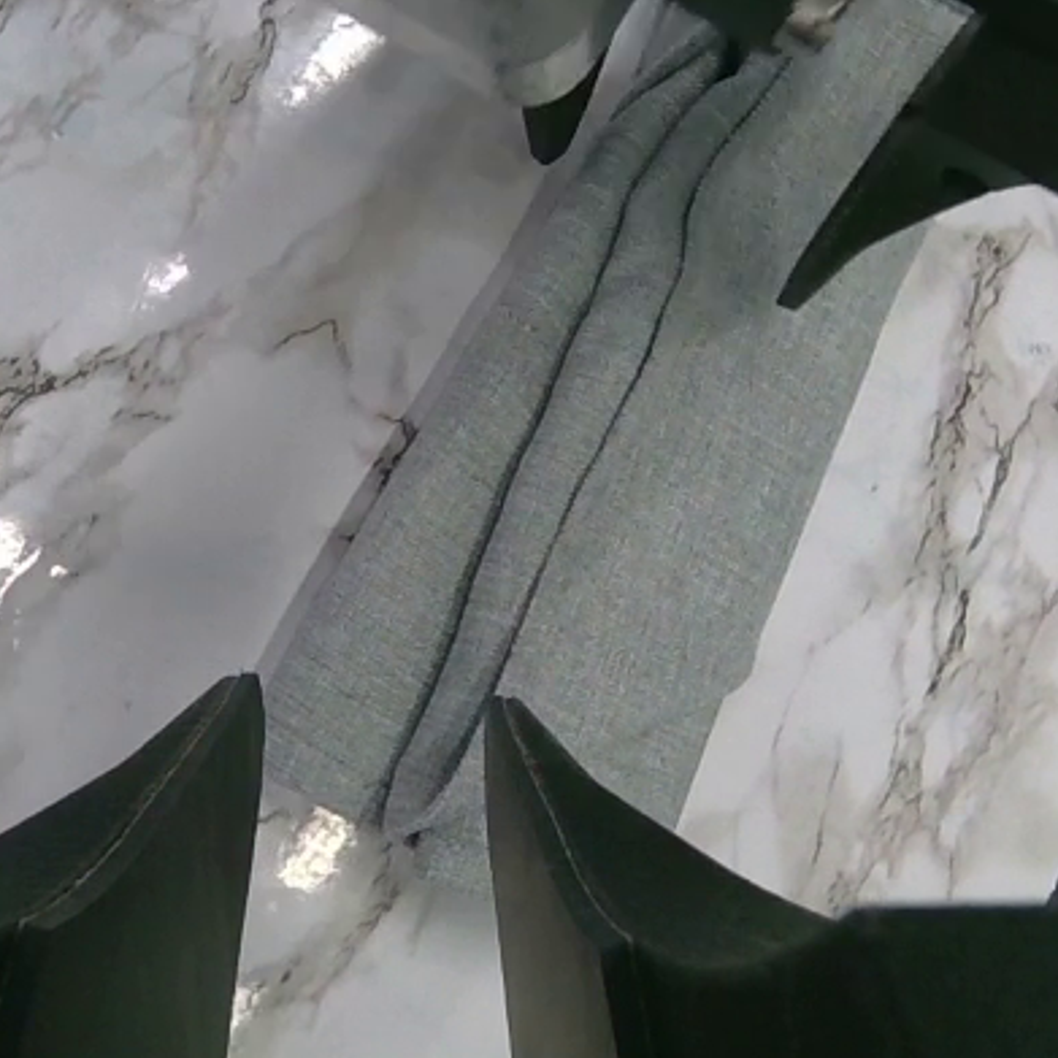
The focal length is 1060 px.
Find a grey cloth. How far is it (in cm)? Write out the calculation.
Location: (575, 547)
Edge pixels: (480, 324), (810, 505)
Span in the image = √((810 − 480)² + (505 − 324)²) = 376 px
True span ≈ 8.8 cm
Distance from the camera = focal length × true span / span in the image = 1060 × 8.8 / 376 = 24.8 cm
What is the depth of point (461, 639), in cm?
22.1
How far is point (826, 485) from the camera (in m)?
0.271
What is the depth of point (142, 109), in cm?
22.2
